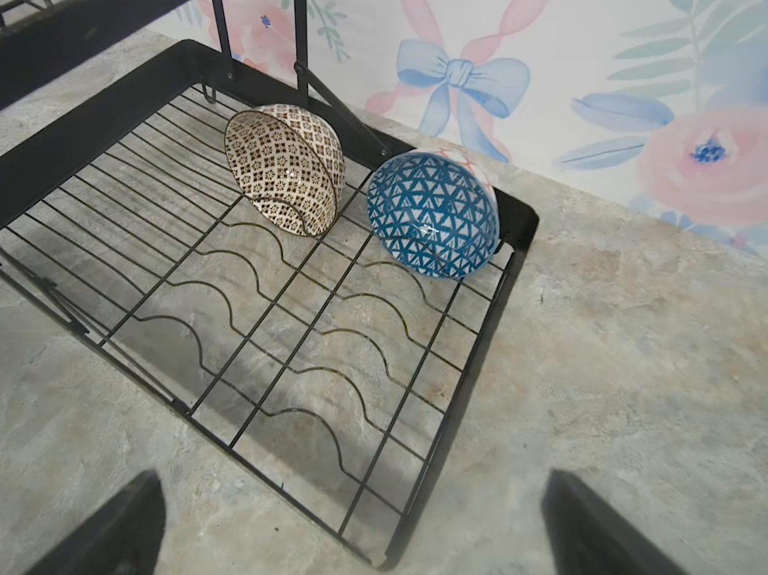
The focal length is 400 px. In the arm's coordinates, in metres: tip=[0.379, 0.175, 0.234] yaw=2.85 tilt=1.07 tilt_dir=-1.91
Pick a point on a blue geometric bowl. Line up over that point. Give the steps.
Blue geometric bowl: at (432, 213)
Where the gripper would land: (322, 535)
Offset right in the picture ≈ 0.081 m
Offset up in the picture ≈ 0.207 m
Picture right, in the arm's axes = (cos(yaw), sin(yaw)) = (cos(2.85), sin(2.85)) = (-0.958, 0.287)
Picture up, in the arm's axes = (-sin(yaw), cos(yaw)) = (-0.287, -0.958)
Move = offset right × picture right + offset up × picture up = 0.081 × (-0.958, 0.287) + 0.207 × (-0.287, -0.958) = (-0.137, -0.175) m
Goal = tip + move = (0.379, 0.175) + (-0.137, -0.175) = (0.242, 0.000) m
Length of the move = √((-0.137)² + (-0.175)²) = 0.222 m
Lined up to begin with (within 0.02 m)? 0.222 ≥ 0.02, so no
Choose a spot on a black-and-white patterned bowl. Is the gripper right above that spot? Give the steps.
Black-and-white patterned bowl: at (284, 172)
Where the gripper would land: (322, 535)
Offset right in the picture ≈ -0.049 m
Offset up in the picture ≈ 0.281 m
Picture right, in the arm's axes = (cos(yaw), sin(yaw)) = (cos(2.85), sin(2.85)) = (-0.958, 0.287)
Picture up, in the arm's axes = (-sin(yaw), cos(yaw)) = (-0.287, -0.958)
Move = offset right × picture right + offset up × picture up = -0.049 × (-0.958, 0.287) + 0.281 × (-0.287, -0.958) = (-0.034, -0.283) m
Goal = tip + move = (0.379, 0.175) + (-0.034, -0.283) = (0.345, -0.108) m
Length of the move = √((-0.034)² + (-0.283)²) = 0.285 m
Lined up (within 0.02 m)? 0.285 ≥ 0.02, so no
